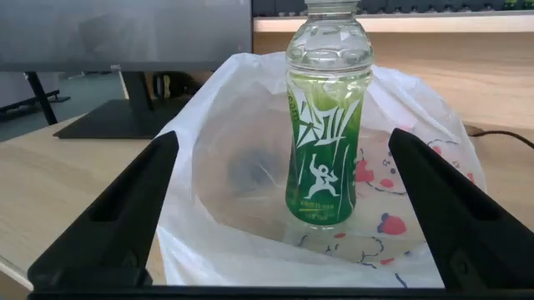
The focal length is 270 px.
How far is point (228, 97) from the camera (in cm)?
22.8
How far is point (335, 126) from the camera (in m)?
0.191
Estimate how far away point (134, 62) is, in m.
0.450
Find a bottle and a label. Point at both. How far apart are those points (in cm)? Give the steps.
Bottle: pixel (329, 53), depth ~ 16.3 cm
Label: pixel (325, 100), depth ~ 17.9 cm
Gap across the image ~ 2.5 cm
Depth gap = 17.9 - 16.3 = 1.6 cm
Total distance = sqrt(gap across the image**2 + depth gap**2) = sqrt(2.5**2 + 1.6**2) = 3.0 cm
